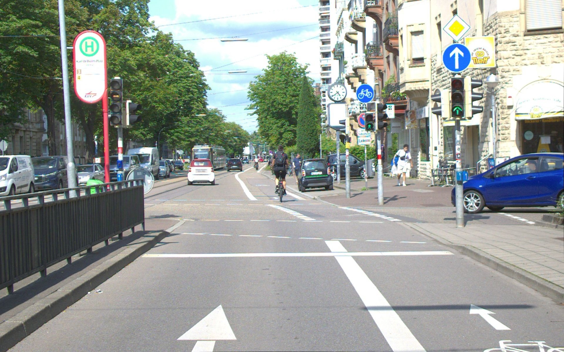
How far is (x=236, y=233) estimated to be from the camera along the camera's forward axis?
19.6m

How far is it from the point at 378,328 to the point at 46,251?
4.14m

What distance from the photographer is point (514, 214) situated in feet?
78.5

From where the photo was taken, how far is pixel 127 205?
1677cm

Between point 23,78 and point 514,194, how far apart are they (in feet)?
128

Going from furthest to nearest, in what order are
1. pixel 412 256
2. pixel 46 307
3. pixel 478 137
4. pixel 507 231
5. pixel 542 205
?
1. pixel 478 137
2. pixel 542 205
3. pixel 507 231
4. pixel 412 256
5. pixel 46 307

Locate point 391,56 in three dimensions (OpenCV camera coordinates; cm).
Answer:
(738, -766, 6688)

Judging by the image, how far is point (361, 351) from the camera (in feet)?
25.6

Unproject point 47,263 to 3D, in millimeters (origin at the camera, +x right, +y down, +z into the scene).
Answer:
(-2591, 1009, 11211)

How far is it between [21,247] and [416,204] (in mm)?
20969

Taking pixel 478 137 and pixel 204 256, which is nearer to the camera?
pixel 204 256

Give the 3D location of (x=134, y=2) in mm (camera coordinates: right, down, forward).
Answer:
(-11494, -13343, 79369)

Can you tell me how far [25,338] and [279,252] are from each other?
7.85 meters

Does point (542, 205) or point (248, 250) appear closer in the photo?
point (248, 250)

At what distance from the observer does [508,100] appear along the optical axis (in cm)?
3317

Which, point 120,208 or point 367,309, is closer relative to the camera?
point 367,309

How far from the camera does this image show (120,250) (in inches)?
575

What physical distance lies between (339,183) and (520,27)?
1600 centimetres

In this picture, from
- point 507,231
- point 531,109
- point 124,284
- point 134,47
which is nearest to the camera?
point 124,284

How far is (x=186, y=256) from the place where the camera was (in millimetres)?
15194

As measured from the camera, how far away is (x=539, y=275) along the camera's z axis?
39.2 ft

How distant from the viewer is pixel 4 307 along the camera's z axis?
9066 millimetres

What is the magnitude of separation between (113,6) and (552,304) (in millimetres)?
70686
